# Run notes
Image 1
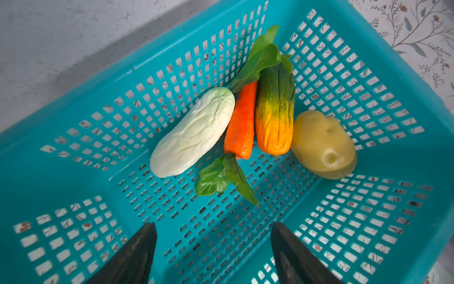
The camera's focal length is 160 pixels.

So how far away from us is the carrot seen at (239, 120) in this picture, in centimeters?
Roughly 20.4 cm.
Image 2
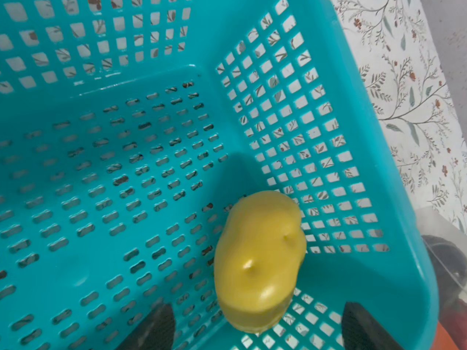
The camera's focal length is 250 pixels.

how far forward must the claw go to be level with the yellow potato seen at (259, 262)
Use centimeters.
Roughly 5.6 cm.
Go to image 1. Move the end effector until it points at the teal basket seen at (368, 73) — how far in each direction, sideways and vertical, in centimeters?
17.0 cm to the right; 7.2 cm up.
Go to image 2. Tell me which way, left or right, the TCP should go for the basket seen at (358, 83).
Right.
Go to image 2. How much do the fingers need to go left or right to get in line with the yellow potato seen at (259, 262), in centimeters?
0.2 cm to the right.
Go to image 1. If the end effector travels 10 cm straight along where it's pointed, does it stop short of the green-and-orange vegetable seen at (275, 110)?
Yes.
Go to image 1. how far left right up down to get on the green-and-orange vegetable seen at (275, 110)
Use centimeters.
7.9 cm to the right; 3.1 cm up.
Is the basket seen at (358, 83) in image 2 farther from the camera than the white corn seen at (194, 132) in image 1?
No.
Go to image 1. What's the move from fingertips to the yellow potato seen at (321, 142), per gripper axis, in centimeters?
13.2 cm to the right; 0.1 cm up; 10.4 cm forward.
